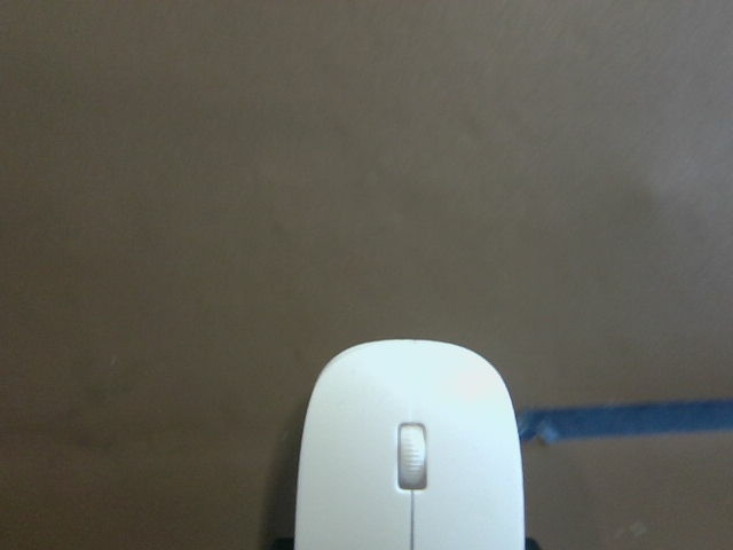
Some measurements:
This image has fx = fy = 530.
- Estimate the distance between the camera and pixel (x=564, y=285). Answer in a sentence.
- In this image, the depth of pixel (x=564, y=285) is roughly 6.5 inches.
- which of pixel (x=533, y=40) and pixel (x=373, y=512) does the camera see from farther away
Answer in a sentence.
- Depth comparison of pixel (x=533, y=40) and pixel (x=373, y=512): the farther is pixel (x=533, y=40).
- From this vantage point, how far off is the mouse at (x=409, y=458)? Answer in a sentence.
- From the viewpoint of this photo, the mouse at (x=409, y=458) is 4.8 inches away.
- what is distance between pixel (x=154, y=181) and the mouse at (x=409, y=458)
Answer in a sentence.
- Going straight from pixel (x=154, y=181) to the mouse at (x=409, y=458) covers 4.3 inches.
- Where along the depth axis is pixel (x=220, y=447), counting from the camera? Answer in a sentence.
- Judging by eye, pixel (x=220, y=447) is 6.3 inches from the camera.
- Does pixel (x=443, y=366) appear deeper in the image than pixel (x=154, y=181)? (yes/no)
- No
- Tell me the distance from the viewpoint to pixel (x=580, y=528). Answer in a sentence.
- Measured from the camera, pixel (x=580, y=528) is 6.5 inches away.
